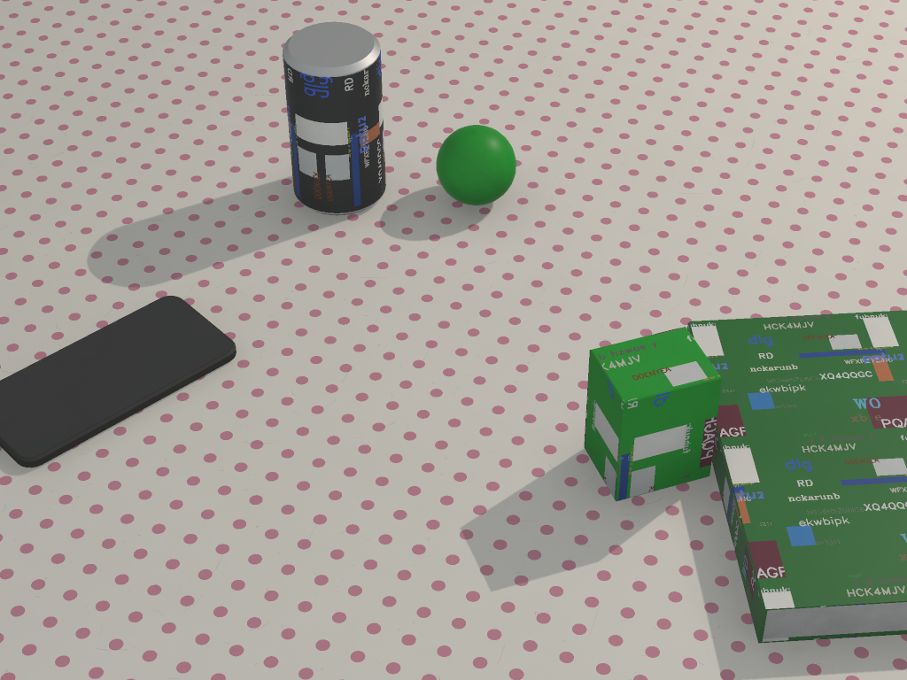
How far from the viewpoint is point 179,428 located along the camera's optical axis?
1.09 meters

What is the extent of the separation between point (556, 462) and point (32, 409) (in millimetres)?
323

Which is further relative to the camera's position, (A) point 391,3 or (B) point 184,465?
(A) point 391,3

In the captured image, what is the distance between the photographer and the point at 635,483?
1.03m

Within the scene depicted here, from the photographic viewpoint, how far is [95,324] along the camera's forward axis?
1.16m

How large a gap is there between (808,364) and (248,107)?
1.636ft

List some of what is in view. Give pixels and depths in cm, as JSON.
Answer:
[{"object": "can", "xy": [335, 117], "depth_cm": 119.1}, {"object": "ball", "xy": [476, 165], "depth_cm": 121.8}]

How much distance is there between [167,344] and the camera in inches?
44.63

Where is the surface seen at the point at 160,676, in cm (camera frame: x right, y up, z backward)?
(-15.6, -17.9, -94.4)

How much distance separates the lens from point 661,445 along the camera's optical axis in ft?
3.34

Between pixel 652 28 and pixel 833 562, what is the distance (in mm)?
604

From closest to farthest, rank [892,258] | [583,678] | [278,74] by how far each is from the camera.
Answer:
[583,678]
[892,258]
[278,74]

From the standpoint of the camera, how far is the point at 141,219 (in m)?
1.25

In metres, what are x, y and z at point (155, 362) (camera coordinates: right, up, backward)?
(-0.189, -0.014, -1.121)

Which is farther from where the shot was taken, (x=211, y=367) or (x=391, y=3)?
(x=391, y=3)

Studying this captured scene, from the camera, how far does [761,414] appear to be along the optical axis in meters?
1.05

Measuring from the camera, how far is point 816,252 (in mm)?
1214

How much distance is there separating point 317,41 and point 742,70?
37.3cm
